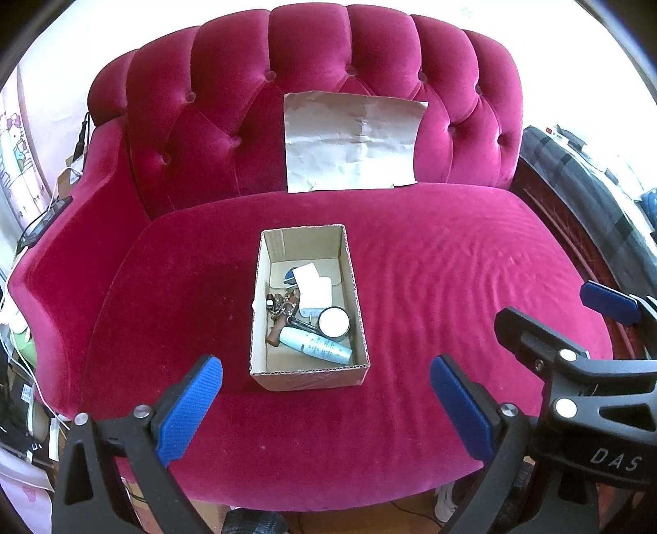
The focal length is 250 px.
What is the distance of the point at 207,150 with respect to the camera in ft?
1.582

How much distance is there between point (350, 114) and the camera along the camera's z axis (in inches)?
17.29

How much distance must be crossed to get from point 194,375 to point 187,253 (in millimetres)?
415

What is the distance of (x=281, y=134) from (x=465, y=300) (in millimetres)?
488

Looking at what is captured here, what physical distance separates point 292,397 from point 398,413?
0.423 ft

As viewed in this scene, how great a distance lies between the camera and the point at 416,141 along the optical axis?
0.512 metres

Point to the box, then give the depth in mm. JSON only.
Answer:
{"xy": [306, 376], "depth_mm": 237}

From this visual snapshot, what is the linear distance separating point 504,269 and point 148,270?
0.691 meters

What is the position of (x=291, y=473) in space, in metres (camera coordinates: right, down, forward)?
(-0.036, 0.210, 0.222)

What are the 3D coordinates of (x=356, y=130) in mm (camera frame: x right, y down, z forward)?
(71, -336, 478)

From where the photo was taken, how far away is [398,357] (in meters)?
0.307

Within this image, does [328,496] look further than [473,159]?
No

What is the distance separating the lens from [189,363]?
0.298 metres

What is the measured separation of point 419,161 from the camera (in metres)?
0.546

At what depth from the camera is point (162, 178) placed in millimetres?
499

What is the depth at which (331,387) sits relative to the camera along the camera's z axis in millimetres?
279

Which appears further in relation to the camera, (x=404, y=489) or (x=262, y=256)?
(x=262, y=256)

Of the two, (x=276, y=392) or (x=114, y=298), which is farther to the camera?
(x=114, y=298)
